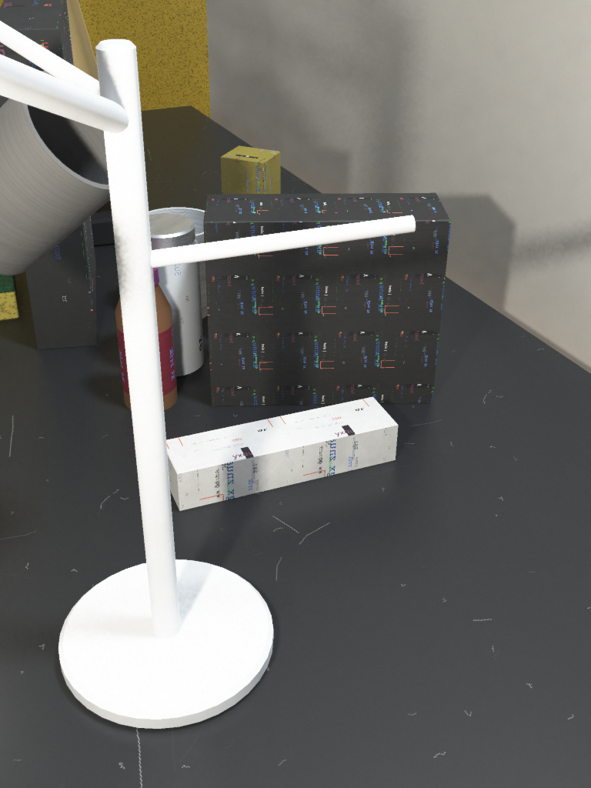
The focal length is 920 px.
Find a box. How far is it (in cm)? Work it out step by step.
Position in the image: (279, 452)
Endpoints: (274, 417), (290, 484)
Apparent size = √((290 - 274)² + (484 - 417)²) = 69 px
Actual size ≈ 5.5 cm
Distance = focal length × actual size / apparent size = 920 × 5.5 / 69 = 73.3 cm
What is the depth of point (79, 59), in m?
1.027
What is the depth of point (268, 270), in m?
0.741
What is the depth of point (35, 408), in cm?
80.2
